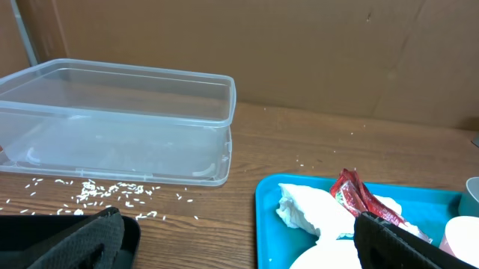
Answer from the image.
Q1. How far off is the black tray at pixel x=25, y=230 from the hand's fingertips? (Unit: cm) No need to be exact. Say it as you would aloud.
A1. twenty-six centimetres

